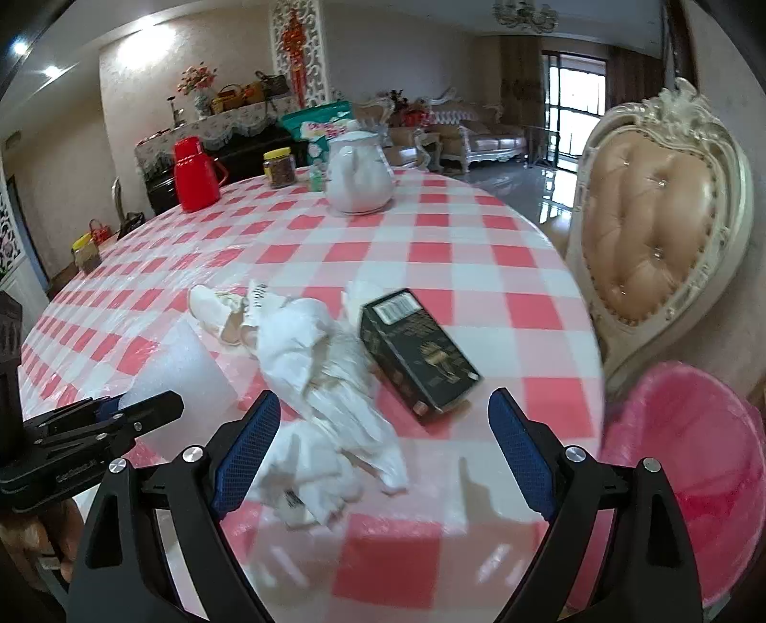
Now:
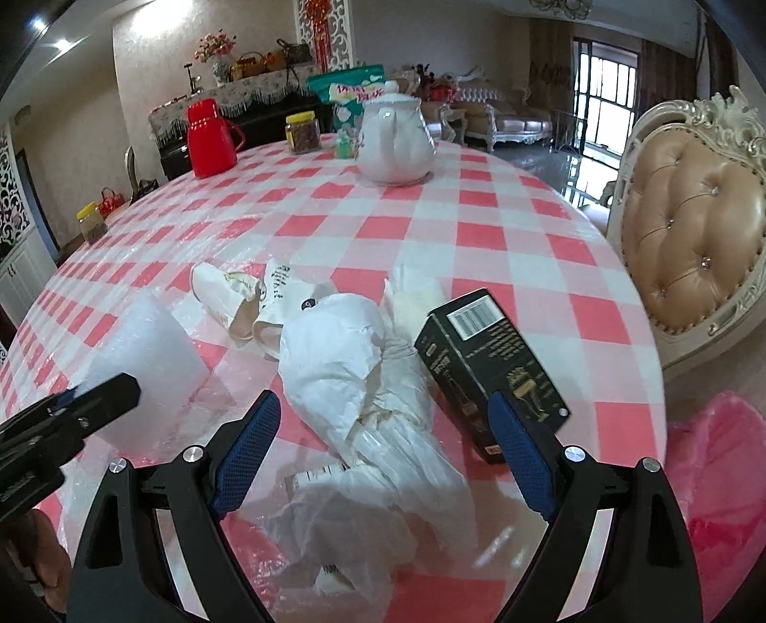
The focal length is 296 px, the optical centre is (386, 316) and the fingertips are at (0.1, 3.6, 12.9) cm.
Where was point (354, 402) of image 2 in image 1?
[306, 367]
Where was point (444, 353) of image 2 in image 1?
[375, 337]
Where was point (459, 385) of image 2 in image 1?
[388, 359]
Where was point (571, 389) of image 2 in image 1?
[499, 368]
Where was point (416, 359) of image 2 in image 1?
[359, 345]
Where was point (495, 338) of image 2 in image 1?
[412, 322]
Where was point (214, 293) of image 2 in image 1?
[207, 308]
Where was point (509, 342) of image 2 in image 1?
[423, 325]
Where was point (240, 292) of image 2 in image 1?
[228, 305]
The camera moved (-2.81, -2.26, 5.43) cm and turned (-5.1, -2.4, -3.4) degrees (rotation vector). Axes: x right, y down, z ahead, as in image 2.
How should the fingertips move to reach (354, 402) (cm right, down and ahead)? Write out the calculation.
Same point in image 1: (306, 367)
Lens distortion: small
With the camera's turn undone = (306, 367) rotated by (5.1, 2.4, 3.4) degrees = (318, 335)
Parallax in y = 335 - 402 = -67 px
Pixels from centre = 335 - 316 = 19 px
Depth = (focal length · move down - pixels from centre · move ahead) / parallax = (296 · (-2.26) - 19 · 5.43) / (-67) = (-668.96 - 103.17) / (-67) = -772.13 / (-67) = 11.5 cm
Right of the camera ≈ -1.3 cm
Down from the camera ≈ 3.5 cm
Offset = (right, down, depth) - fingertips = (-1.3, 3.5, 11.5) - (0.1, 3.6, 12.9) = (-1.4, -0.1, -1.4) cm
Between the fingers? yes
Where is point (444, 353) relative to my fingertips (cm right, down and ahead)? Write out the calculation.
Same point in image 1: (375, 337)
Lens distortion: small
With the camera's turn undone = (375, 337) rotated by (5.1, 2.4, 3.4) degrees = (387, 310)
Parallax in x = 387 - 444 = -57 px
Pixels from centre = 387 - 386 = 1 px
Depth = (focal length · move right - pixels from centre · move ahead) / parallax = (296 · (-2.81) - 1 · 5.43) / (-57) = (-831.76 - 5.43) / (-57) = -837.19 / (-57) = 14.7 cm
Right of the camera = (x - centre x) · depth / focal length = (444 - 386) · 14.7 / 296 = 2.9 cm
Down from the camera = (y - centre y) · depth / focal length = (353 - 316) · 14.7 / 296 = 1.8 cm
Offset = (right, down, depth) - fingertips = (2.9, 1.8, 14.7) - (0.1, 3.6, 12.9) = (2.8, -1.8, 1.8) cm
Between the fingers? no
